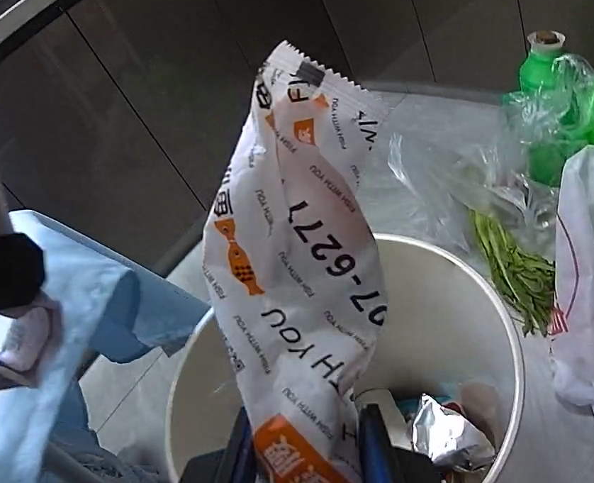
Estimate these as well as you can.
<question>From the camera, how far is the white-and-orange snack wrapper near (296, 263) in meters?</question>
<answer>Roughly 0.115 m</answer>
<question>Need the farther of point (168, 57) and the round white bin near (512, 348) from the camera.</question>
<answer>Point (168, 57)</answer>
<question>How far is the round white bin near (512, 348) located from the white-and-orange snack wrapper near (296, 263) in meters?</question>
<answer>Roughly 0.118 m</answer>
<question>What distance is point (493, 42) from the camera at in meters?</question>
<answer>Roughly 0.948 m</answer>
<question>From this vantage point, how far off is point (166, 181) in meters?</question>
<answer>Roughly 1.067 m</answer>
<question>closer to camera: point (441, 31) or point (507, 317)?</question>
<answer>Point (507, 317)</answer>
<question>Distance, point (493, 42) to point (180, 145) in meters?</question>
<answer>Roughly 0.835 m</answer>
